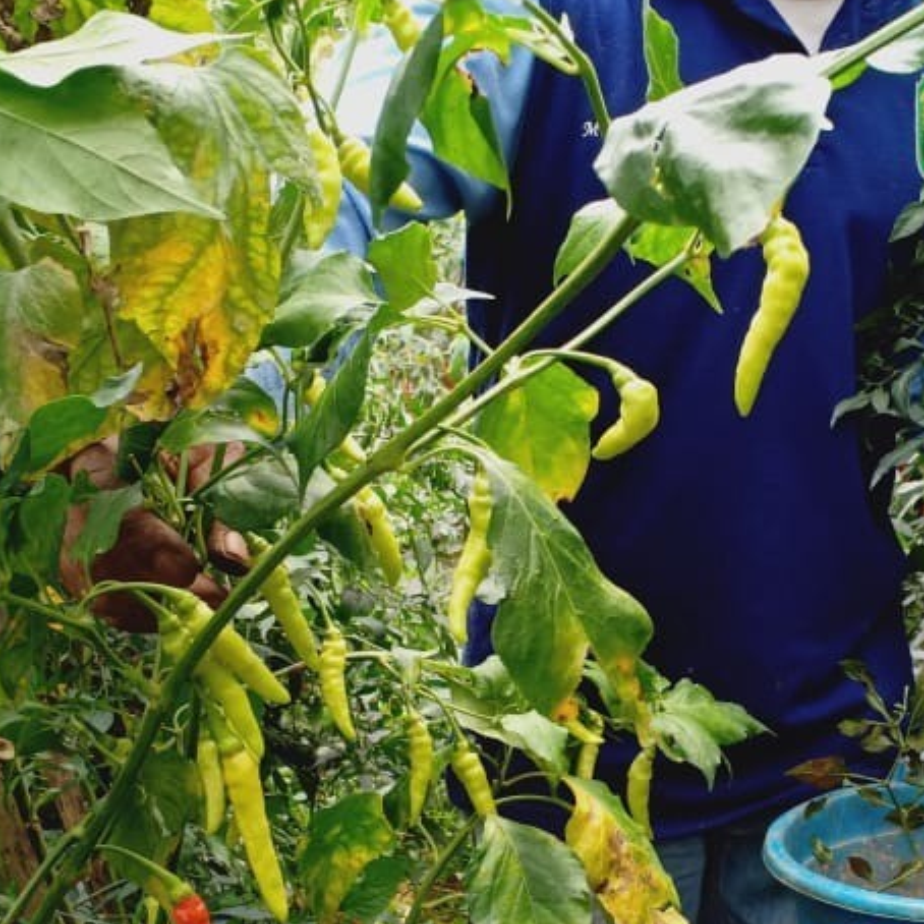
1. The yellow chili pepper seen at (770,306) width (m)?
My estimate is 0.018 m.
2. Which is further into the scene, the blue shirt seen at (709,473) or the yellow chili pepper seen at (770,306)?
The farther one is the blue shirt.
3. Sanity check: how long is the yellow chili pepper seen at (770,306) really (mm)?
It comes to about 90 mm.
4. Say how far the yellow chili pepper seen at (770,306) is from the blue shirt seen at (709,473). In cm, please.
approx 66.2 cm
